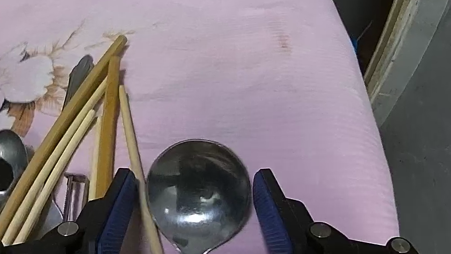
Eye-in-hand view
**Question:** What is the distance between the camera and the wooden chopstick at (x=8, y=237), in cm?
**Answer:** That's 10.8 centimeters.

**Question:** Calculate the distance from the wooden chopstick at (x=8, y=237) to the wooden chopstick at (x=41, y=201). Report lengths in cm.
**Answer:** Looks like 2.8 centimeters.

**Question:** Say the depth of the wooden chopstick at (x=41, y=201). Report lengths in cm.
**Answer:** Its depth is about 12.5 centimeters.

